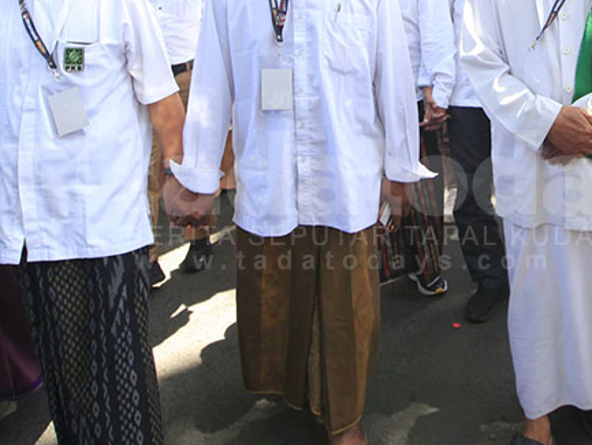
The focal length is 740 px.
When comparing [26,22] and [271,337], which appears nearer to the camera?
[26,22]

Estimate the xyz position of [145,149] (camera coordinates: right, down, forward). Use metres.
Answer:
(-0.55, -0.27, 2.74)

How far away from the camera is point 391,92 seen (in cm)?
270

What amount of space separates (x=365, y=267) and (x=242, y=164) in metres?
0.61

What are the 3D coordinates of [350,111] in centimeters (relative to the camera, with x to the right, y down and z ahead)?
(20, -40, 267)

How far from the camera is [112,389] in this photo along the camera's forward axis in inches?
102

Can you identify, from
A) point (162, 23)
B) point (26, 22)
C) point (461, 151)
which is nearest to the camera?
point (26, 22)

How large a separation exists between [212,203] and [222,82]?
0.45 metres

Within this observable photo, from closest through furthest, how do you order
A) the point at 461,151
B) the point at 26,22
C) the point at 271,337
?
the point at 26,22 < the point at 271,337 < the point at 461,151

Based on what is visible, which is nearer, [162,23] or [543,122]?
[543,122]

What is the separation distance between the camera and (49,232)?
2.49m

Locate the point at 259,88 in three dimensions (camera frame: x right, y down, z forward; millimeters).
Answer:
(-133, -486, 2674)

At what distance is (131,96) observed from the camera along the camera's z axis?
104 inches

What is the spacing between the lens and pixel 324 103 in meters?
2.62

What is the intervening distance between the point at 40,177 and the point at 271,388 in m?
1.29

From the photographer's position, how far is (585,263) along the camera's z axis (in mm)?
2684

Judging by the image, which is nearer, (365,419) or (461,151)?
(365,419)

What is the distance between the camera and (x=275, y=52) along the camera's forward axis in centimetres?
265

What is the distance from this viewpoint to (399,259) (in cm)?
427

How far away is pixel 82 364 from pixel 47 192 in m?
0.61

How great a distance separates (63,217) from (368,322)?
119 centimetres

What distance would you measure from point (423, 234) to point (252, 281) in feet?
4.99

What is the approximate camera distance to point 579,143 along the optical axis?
2.45m
